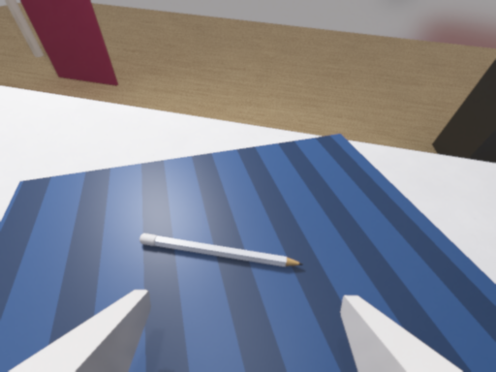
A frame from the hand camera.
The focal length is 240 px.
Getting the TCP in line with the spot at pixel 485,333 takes 145 mm to the right and 39 mm down.
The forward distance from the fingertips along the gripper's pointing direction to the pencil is 48 mm.
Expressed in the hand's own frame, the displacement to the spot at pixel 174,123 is 91 mm to the left, 76 mm up and 203 mm forward.
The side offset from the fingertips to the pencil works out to 21 mm to the left.
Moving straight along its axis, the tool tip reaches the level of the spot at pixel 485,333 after 17 mm.
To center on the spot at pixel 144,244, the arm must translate left.
